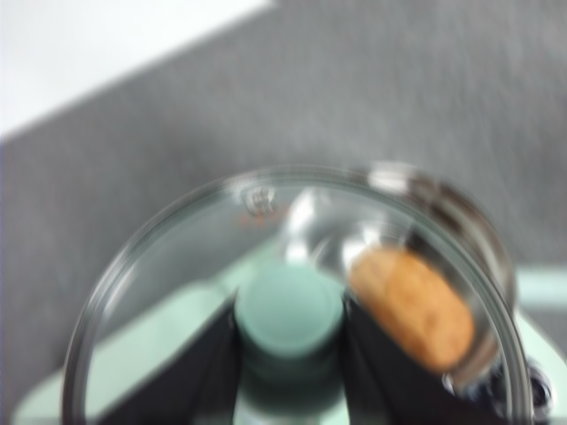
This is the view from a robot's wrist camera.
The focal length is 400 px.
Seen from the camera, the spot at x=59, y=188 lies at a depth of 44.2cm.
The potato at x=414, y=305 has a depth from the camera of 16.3cm.
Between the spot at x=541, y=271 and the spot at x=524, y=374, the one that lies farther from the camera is the spot at x=541, y=271.
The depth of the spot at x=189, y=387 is 7.7cm.
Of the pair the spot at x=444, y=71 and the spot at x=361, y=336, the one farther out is the spot at x=444, y=71.
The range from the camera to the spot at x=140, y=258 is 16.9cm.
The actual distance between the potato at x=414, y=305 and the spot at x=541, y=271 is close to 17.9cm.
